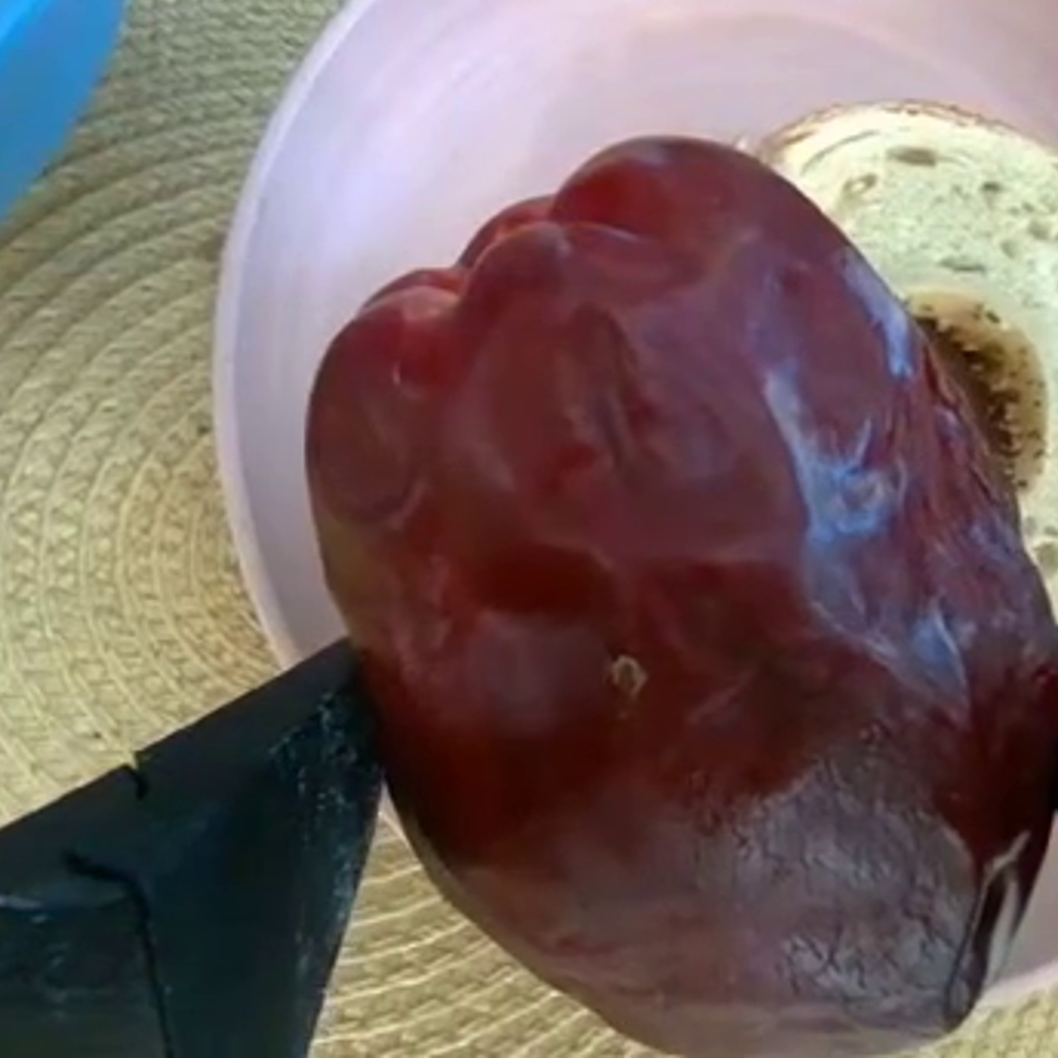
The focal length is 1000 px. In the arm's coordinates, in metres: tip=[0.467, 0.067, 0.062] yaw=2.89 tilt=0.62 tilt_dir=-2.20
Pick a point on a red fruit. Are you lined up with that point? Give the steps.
Red fruit: at (690, 567)
Going straight down, the gripper lands at: (713, 675)
Offset right in the image ≈ -0.014 m
Offset up in the image ≈ 0.007 m
Image right, in the arm's axes = (cos(yaw), sin(yaw)) = (cos(2.89), sin(2.89)) = (-0.969, 0.249)
Image up, in the arm's axes = (-sin(yaw), cos(yaw)) = (-0.249, -0.969)
Move = offset right × image right + offset up × image up = -0.014 × (-0.969, 0.249) + 0.007 × (-0.249, -0.969) = (0.012, -0.010) m
Target = tip + move = (0.467, 0.067) + (0.012, -0.010) = (0.479, 0.057) m
Distance to move = √(0.012² + (-0.010)²) = 0.016 m
Lined up (within 0.02 m)? 0.016 < 0.02, so yes
